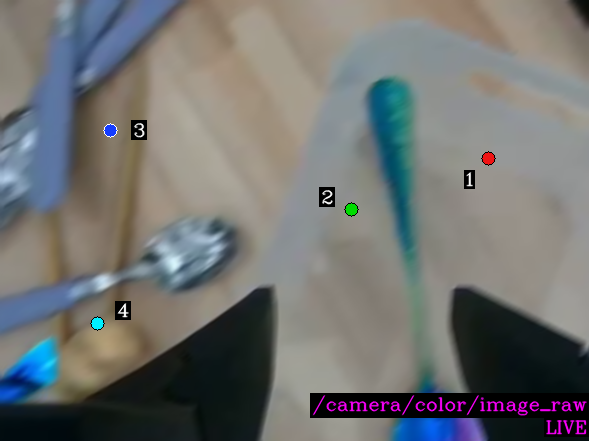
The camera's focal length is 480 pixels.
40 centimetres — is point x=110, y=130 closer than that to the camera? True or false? true
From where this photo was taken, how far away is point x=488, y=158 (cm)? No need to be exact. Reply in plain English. That's 23 centimetres.
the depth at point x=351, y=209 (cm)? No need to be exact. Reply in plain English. 23 centimetres, roughly.
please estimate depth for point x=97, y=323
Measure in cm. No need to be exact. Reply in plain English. Close to 24 centimetres.
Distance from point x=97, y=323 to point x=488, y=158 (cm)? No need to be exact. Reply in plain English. About 21 centimetres apart.
